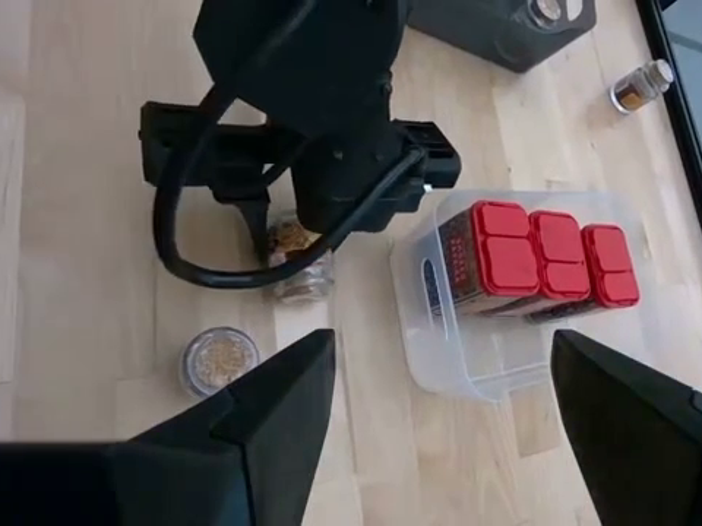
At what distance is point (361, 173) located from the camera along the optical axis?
228 millimetres

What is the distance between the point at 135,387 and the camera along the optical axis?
0.290 m

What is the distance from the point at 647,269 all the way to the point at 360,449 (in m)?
0.379

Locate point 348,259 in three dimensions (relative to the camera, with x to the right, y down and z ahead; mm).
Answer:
(-1, -3, 363)

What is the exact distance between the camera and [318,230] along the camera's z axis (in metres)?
0.254

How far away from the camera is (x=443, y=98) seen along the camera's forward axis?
0.441 m

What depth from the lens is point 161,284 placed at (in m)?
0.310

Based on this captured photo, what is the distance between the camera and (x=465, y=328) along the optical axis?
38.5 centimetres

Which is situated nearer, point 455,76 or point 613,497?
point 613,497

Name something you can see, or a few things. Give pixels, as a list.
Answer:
- clear plastic tray (432,351)

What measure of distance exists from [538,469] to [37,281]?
38.1 centimetres

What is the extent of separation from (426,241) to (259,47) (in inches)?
8.03

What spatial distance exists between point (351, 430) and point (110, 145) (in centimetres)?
24.7

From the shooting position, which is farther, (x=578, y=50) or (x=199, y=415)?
(x=578, y=50)

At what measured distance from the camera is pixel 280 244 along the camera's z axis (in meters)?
0.319

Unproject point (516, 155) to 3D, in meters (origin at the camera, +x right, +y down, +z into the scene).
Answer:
(0.166, -0.108, 0.459)

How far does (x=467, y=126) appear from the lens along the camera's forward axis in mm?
443

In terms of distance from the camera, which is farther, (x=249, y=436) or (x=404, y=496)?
(x=404, y=496)
